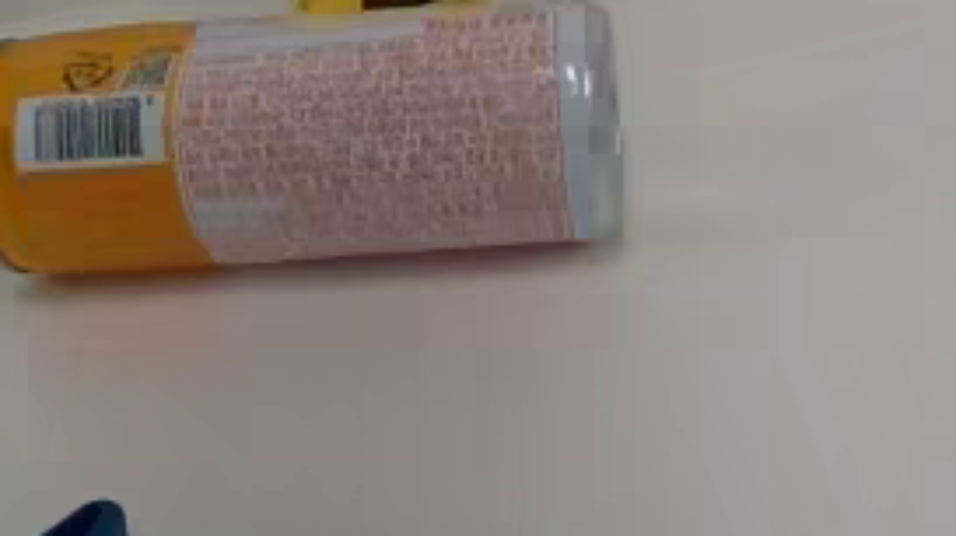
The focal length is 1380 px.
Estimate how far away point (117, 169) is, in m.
0.274
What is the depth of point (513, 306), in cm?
28.7
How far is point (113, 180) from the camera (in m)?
0.275
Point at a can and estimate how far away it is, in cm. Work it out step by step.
Position in the image: (520, 120)
Opposite edges: (283, 22), (295, 257)
Apparent size = √((295 - 283)² + (257 - 22)²) = 235 px
True size ≈ 4.9 cm
Distance = focal length · true size / apparent size = 1380 · 4.9 / 235 = 28.8 cm
